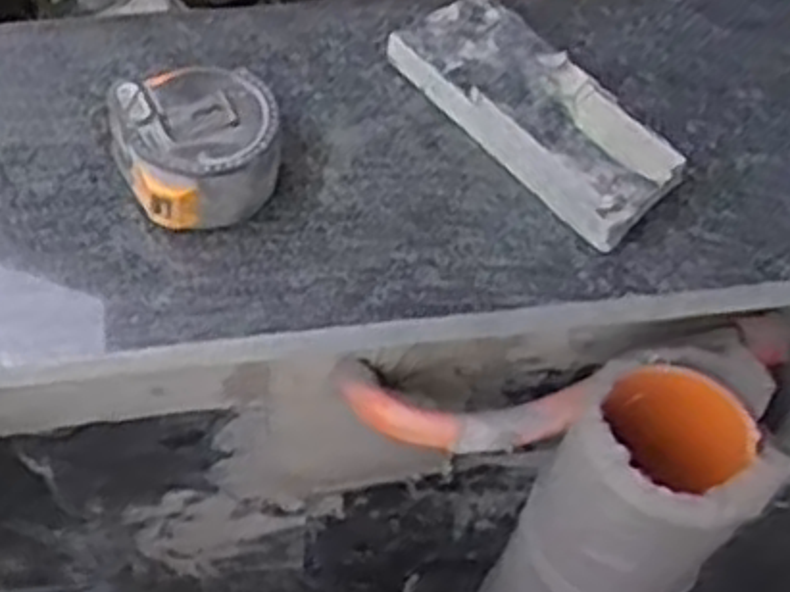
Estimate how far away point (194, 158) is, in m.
0.492
